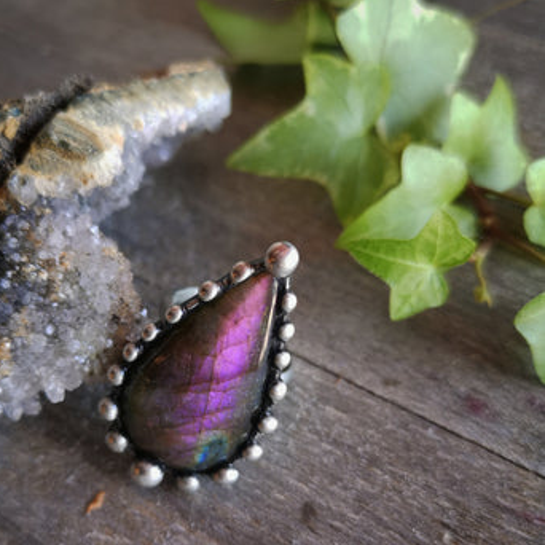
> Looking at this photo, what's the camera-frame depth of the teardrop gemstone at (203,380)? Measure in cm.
14.9
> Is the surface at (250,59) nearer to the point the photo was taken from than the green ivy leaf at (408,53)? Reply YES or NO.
NO
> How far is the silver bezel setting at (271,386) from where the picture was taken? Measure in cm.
15.3
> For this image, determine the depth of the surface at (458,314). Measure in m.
0.170
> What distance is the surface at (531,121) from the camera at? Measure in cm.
18.7
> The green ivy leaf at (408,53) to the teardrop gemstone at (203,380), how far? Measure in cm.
6.6
